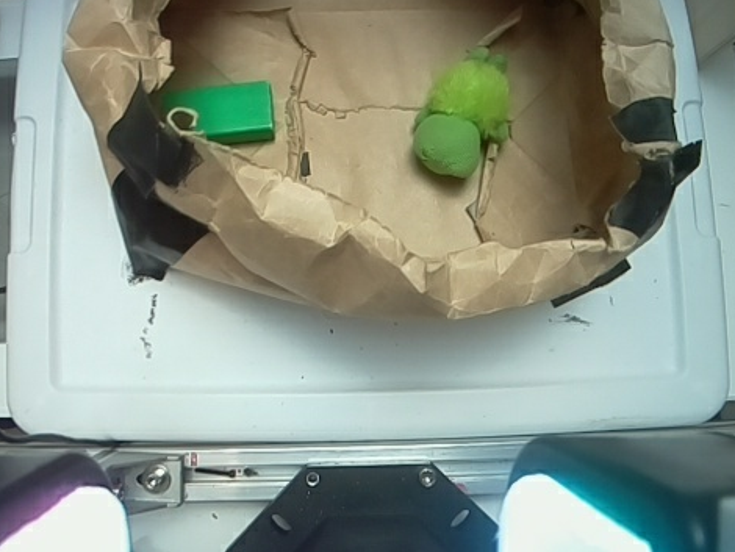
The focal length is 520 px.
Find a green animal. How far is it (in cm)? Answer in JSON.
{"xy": [458, 119], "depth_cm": 26.6}
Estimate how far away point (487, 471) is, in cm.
27.5
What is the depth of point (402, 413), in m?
0.275
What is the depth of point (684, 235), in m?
0.279
